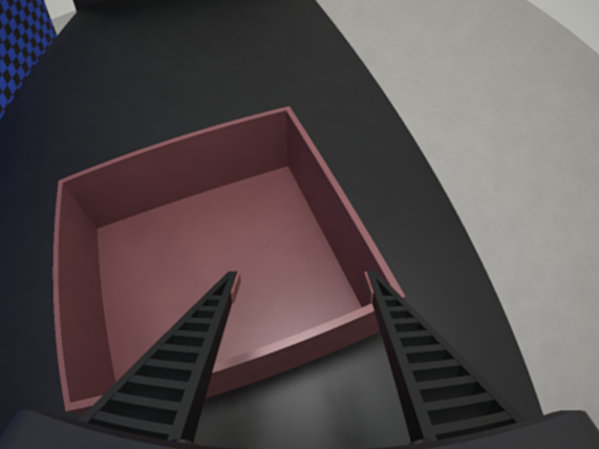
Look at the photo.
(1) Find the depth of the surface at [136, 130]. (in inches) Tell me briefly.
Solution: The estimated depth of the surface at [136, 130] from the camera is 15.3 inches.
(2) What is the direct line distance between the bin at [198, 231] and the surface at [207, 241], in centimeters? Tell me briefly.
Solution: The bin at [198, 231] and the surface at [207, 241] sit about 1.5 centimeters from each other.
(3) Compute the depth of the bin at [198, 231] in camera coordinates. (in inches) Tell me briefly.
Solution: The bin at [198, 231] is at a depth of 11.9 inches.
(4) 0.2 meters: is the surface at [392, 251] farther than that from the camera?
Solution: yes
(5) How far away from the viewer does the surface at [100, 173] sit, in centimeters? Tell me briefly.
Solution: The surface at [100, 173] is at a depth of 25.6 centimeters.
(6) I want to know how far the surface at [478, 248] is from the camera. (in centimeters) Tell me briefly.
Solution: The z-distance from the camera to the surface at [478, 248] is 130.4 centimeters.
